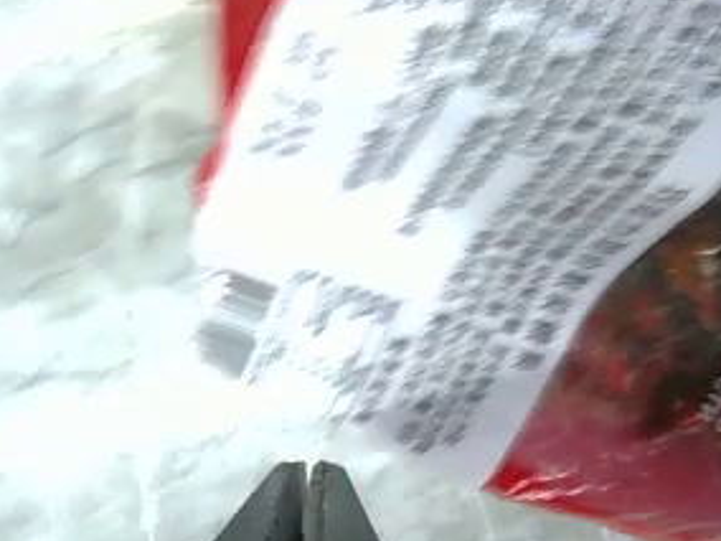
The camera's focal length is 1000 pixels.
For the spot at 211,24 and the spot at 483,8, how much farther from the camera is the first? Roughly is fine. 0.08 metres.
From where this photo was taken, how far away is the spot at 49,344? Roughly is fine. 0.21 metres.
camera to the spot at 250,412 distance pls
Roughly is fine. 0.21 metres.
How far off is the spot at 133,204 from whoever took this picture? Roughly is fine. 0.20 metres.
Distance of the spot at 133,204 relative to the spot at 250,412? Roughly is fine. 0.05 metres.
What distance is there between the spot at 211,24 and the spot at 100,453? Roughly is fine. 0.09 metres.
